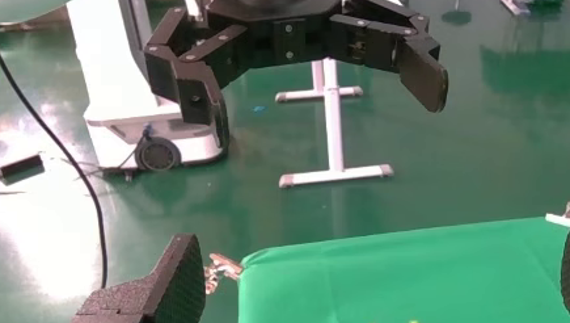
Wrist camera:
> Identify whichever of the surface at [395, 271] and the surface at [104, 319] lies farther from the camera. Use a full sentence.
Between the surface at [395, 271] and the surface at [104, 319], the object deeper in the scene is the surface at [395, 271].
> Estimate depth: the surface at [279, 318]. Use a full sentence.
From the lens, the surface at [279, 318] is about 81 centimeters away.
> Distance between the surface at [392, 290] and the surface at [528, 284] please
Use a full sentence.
The 3D distance between the surface at [392, 290] and the surface at [528, 284] comes to 21 centimeters.
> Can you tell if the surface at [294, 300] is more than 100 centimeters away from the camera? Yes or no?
No
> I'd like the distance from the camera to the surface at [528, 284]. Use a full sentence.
As far as I can tell, the surface at [528, 284] is 82 centimeters from the camera.
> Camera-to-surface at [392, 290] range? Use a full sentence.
In this image, the depth of the surface at [392, 290] is roughly 83 centimeters.
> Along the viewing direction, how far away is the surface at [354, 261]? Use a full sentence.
The camera sees the surface at [354, 261] at a depth of 91 centimeters.
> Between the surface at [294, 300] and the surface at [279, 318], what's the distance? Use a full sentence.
A string stretched from the surface at [294, 300] to the surface at [279, 318] would measure 4 centimeters.
